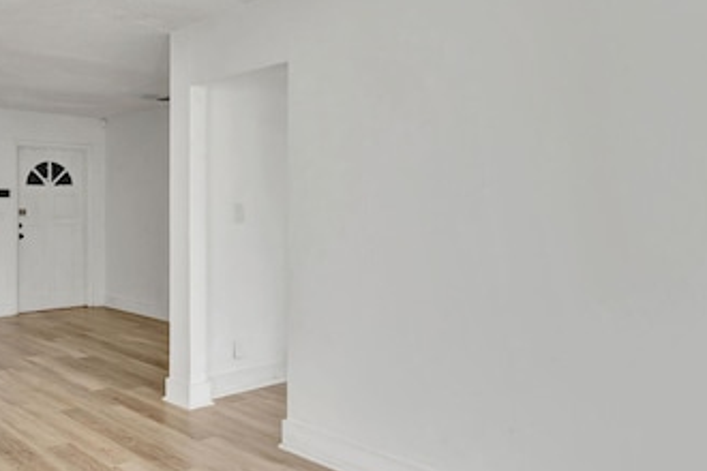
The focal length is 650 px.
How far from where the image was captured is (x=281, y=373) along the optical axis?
4.70 metres

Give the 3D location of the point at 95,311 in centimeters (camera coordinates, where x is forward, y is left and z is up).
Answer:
(743, 307, -92)

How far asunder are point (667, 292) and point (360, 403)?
1402 mm

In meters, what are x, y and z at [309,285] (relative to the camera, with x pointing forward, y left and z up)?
(3.37, 0.24, -0.25)

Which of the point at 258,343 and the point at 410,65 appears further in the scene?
the point at 258,343

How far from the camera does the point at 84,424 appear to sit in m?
3.60

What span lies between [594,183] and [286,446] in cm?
200

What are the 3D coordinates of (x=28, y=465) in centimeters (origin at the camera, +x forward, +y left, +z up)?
(299, 156, -112)

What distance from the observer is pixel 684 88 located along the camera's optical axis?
229 centimetres

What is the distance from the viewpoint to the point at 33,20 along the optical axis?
11.8ft

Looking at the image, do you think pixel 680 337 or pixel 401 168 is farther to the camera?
pixel 401 168

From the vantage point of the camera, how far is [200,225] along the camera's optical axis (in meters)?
4.01

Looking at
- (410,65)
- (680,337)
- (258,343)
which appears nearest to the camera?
(680,337)

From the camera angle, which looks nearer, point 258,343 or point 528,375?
point 528,375

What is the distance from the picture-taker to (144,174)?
24.1ft

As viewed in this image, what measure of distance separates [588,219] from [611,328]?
1.24ft

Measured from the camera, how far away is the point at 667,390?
237 cm

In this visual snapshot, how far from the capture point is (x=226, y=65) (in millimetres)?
3690

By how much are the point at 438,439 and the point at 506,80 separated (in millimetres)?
1493

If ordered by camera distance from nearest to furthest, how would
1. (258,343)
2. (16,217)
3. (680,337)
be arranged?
(680,337), (258,343), (16,217)

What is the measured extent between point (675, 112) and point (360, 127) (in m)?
1.26

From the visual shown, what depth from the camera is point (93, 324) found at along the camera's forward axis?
6.64 m

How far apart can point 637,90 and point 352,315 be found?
1515mm
